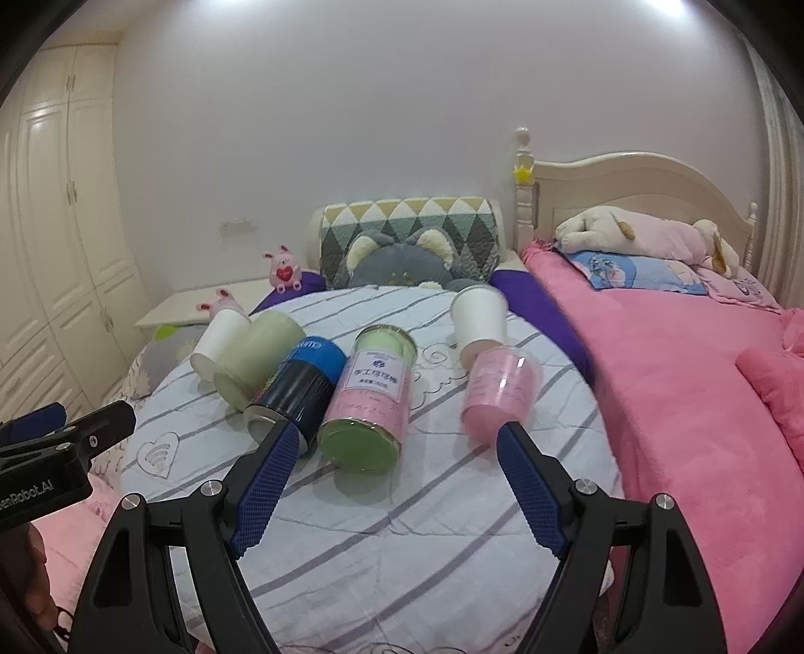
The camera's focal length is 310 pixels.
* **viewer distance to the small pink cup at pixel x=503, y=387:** 22.7 centimeters
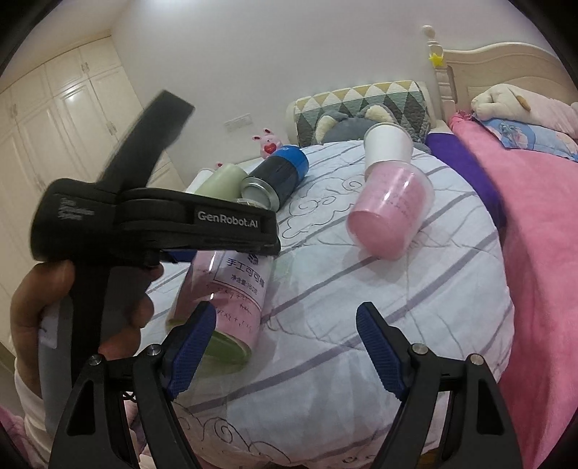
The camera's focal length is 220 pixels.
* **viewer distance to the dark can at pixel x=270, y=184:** 27.4 centimeters
